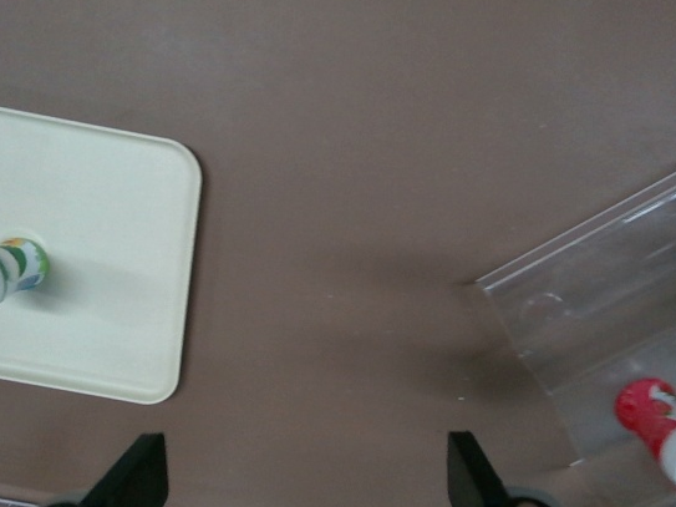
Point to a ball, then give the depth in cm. Not in view.
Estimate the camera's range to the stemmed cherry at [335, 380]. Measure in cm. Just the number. Not visible.
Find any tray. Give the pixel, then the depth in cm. [108, 219], 45.9 centimetres
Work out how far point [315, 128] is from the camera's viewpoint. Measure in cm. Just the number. 44.0
